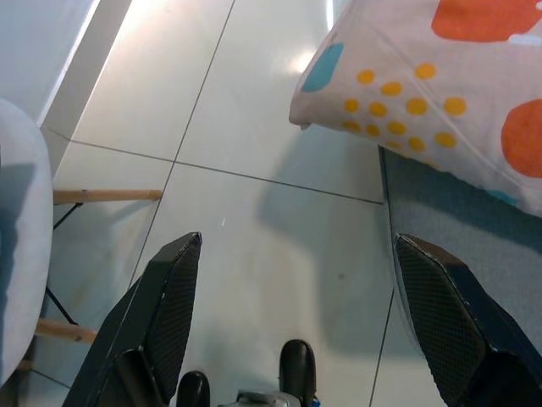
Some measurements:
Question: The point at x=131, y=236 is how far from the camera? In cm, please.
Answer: around 85.2 cm

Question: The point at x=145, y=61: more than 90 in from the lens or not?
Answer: no

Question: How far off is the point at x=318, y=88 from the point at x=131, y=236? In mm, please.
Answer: around 675 mm

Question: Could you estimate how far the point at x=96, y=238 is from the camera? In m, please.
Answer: around 0.879 m

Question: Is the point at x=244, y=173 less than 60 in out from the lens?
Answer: yes

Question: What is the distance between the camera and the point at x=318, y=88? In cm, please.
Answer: around 35.1 cm

